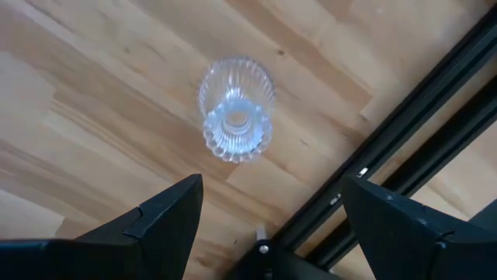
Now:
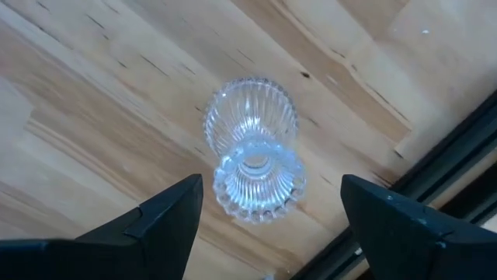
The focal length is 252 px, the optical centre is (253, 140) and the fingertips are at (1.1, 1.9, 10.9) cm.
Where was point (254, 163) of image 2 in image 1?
[236, 122]
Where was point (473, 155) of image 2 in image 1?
[421, 116]
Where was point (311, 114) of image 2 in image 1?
[286, 86]
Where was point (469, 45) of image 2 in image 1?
[416, 23]
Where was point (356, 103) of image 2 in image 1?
[324, 75]
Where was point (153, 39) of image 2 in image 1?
[153, 28]
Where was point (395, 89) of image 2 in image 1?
[357, 61]
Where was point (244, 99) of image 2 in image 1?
[228, 74]
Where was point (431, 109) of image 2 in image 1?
[388, 77]
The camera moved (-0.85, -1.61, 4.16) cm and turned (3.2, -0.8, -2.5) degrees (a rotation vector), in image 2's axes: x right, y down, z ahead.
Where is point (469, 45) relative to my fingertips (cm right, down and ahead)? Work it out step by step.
Same point in image 1: (416, 23)
Lens distortion: small
Without the rotation = (416, 23) rotated by (-3.2, 0.8, 2.5) degrees = (422, 46)
Disparity in x = 422 - 469 = -47 px
Pixels from centre = 422 - 253 = 169 px
Depth = (focal length * move right - pixels from centre * move ahead) / disparity = (252 * (-0.85) - 169 * 4.16) / (-47) = (-214.2 - 703.04) / (-47) = -917.24 / (-47) = 19.5 cm
Right of the camera ≈ 16.9 cm
Down from the camera ≈ -7.5 cm
Offset = (right, down, depth) - fingertips = (16.9, -7.5, 19.5) - (1.1, 1.9, 10.9) = (15.8, -9.4, 8.6) cm
If I closed now, would that point be between the fingertips? no
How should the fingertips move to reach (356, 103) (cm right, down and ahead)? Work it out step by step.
Same point in image 1: (324, 75)
Lens distortion: small
Without the rotation = (324, 75) rotated by (-3.2, 0.8, 2.5) degrees = (329, 93)
Disparity in x = 329 - 356 = -27 px
Pixels from centre = 329 - 253 = 76 px
Depth = (focal length * move right - pixels from centre * move ahead) / disparity = (252 * (-0.85) - 76 * 4.16) / (-27) = (-214.2 - 316.16) / (-27) = -530.36 / (-27) = 19.6 cm
Right of the camera = (x - centre x) * depth / focal length = (356 - 253) * 19.6 / 252 = 8.0 cm
Down from the camera = (y - centre y) * depth / focal length = (103 - 140) * 19.6 / 252 = -2.9 cm
Offset = (right, down, depth) - fingertips = (8.0, -2.9, 19.6) - (1.1, 1.9, 10.9) = (6.9, -4.8, 8.7) cm
If I closed now, would that point be between the fingertips? no
